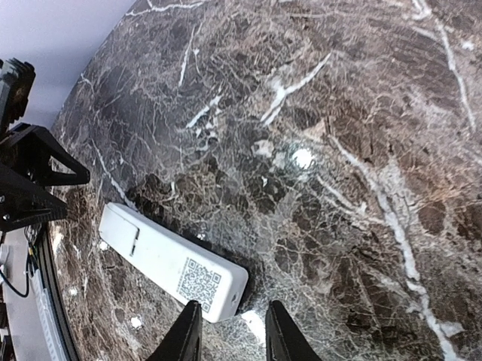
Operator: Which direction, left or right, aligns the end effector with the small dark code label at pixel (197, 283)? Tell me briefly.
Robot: The answer is left.
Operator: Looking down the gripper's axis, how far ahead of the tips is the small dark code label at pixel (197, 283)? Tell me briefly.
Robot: Roughly 4.2 centimetres.
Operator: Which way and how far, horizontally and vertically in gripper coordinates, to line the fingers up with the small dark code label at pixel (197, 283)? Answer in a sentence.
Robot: It's 2.2 centimetres to the left and 2.9 centimetres down in the gripper's frame.
